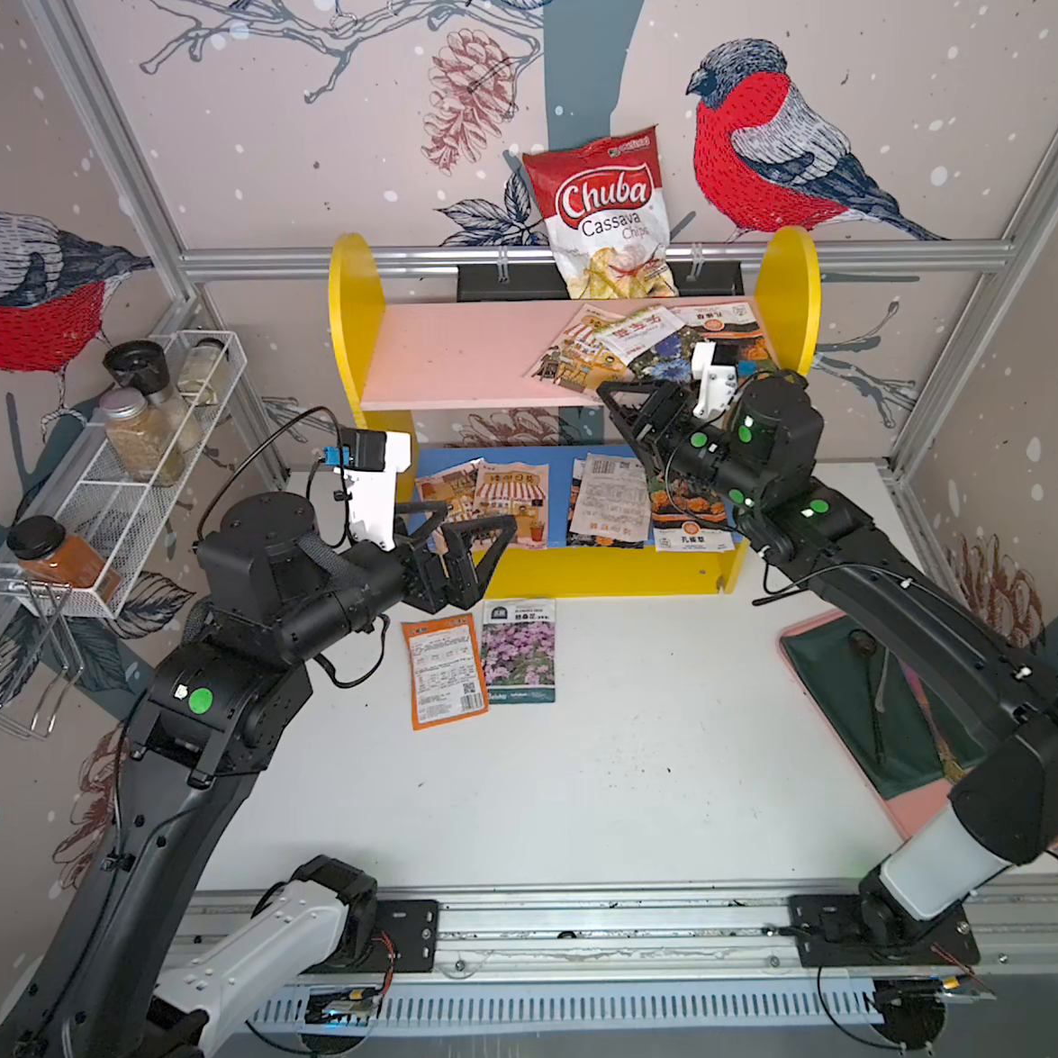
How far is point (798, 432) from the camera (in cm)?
53.1
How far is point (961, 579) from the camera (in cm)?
111.4
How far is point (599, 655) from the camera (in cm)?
97.7
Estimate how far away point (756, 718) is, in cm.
91.8
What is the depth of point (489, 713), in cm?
92.4
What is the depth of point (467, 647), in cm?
98.9
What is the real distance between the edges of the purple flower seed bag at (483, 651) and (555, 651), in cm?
10.8
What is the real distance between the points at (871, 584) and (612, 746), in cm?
49.0
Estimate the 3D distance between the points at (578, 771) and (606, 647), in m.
0.187
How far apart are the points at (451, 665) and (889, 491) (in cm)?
85.4
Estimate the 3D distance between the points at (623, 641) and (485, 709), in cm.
23.0
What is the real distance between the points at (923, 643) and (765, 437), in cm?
19.9
